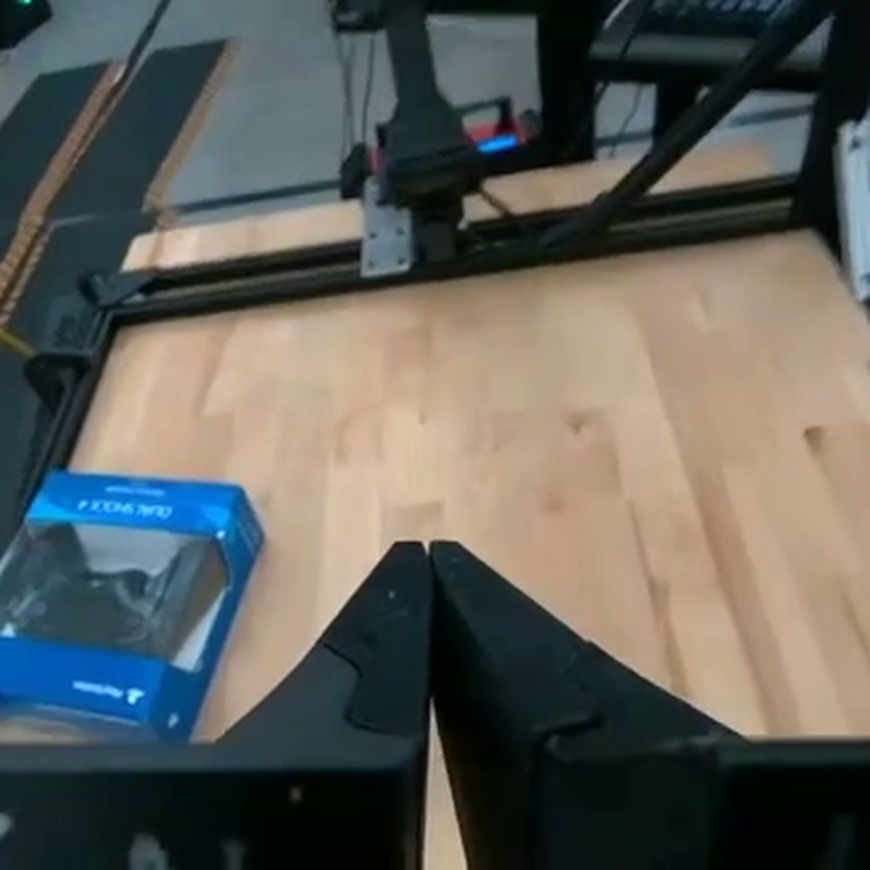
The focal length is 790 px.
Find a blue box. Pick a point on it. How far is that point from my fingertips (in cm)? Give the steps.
Where the fingertips would meet: pixel (439, 579), depth ≈ 11.0 cm
Blue box: pixel (88, 644), depth ≈ 52.0 cm
Forward = object depth − fingertip depth = 52.0 − 11.0 = 41.0 cm
Right of the fingertips ≈ -19.6 cm
Down from the fingertips ≈ 11.5 cm
Total distance = √(forward² + right² + down²) = √(41.0² + (-19.6)² + 11.5²) = 46.9 cm
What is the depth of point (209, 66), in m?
3.712
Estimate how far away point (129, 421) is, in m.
0.765
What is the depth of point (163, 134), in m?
3.300
